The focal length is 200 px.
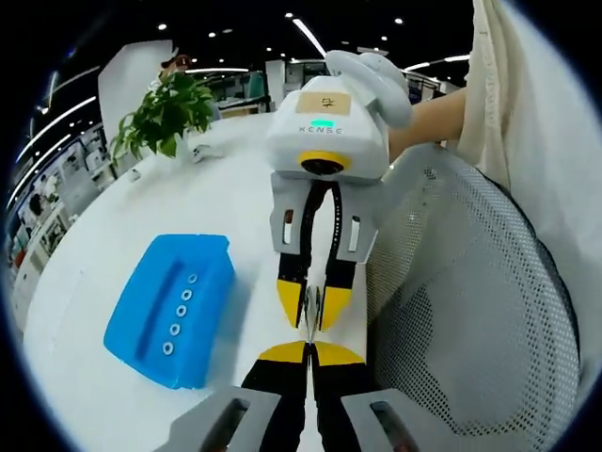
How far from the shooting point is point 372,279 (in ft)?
0.912

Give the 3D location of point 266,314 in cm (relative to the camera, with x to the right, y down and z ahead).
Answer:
(-4.8, 7.4, 19.8)

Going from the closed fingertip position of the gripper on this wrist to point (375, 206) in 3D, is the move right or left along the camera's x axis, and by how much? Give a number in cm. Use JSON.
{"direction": "right", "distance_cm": 4.3}

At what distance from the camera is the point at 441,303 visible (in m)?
0.179

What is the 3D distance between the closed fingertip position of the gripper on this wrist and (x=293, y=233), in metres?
0.078

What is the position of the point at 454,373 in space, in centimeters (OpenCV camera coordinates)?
(13.9, 12.5, 12.4)

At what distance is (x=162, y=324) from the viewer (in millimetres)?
173

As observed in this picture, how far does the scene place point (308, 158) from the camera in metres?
0.085

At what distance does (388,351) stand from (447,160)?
248mm

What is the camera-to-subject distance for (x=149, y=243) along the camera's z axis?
274 millimetres

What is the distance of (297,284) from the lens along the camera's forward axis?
0.508ft

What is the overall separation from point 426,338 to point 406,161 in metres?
0.247

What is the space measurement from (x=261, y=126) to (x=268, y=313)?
981 mm

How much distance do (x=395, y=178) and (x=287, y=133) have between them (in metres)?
0.258

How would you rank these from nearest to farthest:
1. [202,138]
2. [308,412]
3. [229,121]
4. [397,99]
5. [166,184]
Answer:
[397,99]
[308,412]
[166,184]
[202,138]
[229,121]

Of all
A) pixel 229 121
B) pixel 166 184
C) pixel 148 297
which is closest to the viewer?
pixel 148 297

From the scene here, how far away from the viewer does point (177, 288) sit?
0.210 meters

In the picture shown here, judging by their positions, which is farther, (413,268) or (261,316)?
(413,268)

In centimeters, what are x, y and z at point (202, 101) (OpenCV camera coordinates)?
(-33.5, -44.0, 41.9)

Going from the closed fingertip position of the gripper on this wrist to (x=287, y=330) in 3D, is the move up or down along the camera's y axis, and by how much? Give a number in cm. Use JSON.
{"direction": "down", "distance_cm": 2.8}

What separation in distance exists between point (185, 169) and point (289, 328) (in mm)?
585

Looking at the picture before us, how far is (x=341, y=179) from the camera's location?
0.129 m

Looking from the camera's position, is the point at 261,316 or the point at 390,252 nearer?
the point at 261,316

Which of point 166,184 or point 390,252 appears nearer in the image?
point 390,252

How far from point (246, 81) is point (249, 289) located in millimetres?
6079

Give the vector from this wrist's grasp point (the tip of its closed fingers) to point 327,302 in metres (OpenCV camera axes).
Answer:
(0.009, -0.013, 0.038)

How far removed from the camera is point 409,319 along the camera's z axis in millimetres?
209
